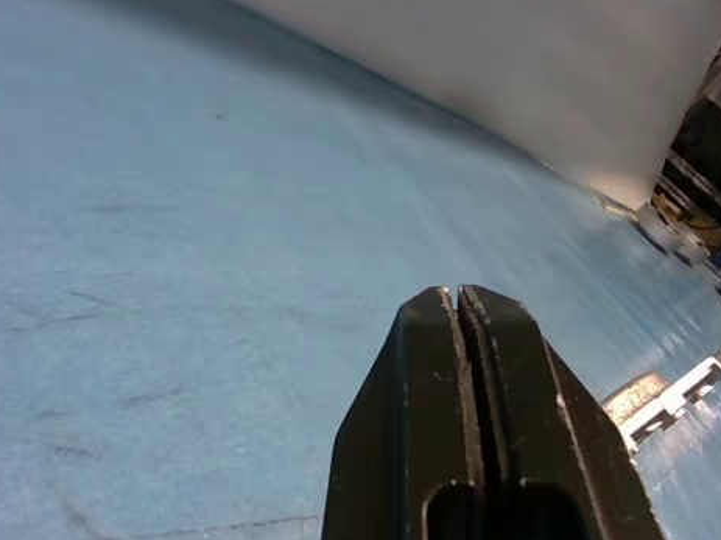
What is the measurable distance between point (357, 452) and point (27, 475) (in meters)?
0.124

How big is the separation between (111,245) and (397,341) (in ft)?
0.604

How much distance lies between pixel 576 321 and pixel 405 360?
18.07 inches

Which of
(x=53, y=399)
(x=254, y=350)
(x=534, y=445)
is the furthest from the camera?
(x=254, y=350)

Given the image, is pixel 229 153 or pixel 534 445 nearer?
pixel 534 445

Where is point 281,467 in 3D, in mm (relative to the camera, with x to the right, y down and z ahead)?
(-26, 65, 205)

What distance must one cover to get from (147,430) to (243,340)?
5.9 cm

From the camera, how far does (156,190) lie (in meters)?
0.276

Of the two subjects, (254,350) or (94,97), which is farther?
(94,97)

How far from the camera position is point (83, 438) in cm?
17.2

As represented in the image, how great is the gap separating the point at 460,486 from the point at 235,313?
19.6cm

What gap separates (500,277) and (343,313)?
20.6 centimetres

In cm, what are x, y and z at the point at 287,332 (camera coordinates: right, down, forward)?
(-3.0, 2.6, 25.6)

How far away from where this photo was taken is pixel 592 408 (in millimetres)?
70

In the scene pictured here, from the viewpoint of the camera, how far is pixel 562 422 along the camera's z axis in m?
0.067

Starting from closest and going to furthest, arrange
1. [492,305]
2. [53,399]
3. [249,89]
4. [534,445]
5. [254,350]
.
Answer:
[534,445]
[492,305]
[53,399]
[254,350]
[249,89]

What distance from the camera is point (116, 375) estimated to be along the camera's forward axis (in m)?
0.193

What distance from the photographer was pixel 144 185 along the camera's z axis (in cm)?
27.4

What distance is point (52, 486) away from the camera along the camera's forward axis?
0.519 ft

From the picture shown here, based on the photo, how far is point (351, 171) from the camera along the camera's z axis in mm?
432

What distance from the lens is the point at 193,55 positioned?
418 mm

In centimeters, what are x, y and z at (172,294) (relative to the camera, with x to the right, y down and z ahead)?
(-7.0, 0.9, 23.3)

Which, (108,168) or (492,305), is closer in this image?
(492,305)
